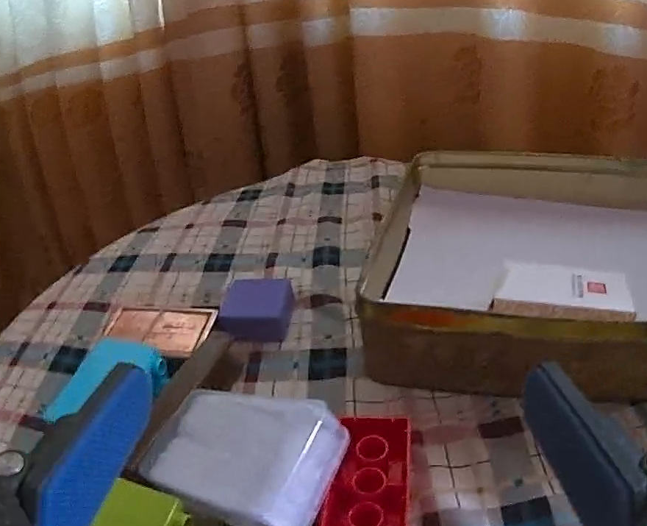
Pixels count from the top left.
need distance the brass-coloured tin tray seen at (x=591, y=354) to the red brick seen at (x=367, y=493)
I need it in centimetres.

11.5 cm

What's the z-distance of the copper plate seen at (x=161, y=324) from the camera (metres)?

0.261 m

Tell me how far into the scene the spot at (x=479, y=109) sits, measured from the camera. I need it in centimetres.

49.5 cm

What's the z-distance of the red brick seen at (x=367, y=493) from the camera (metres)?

0.155 m

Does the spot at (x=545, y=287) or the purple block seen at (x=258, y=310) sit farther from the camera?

the purple block seen at (x=258, y=310)

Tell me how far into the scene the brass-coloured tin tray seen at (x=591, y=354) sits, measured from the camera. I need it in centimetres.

17.4 cm

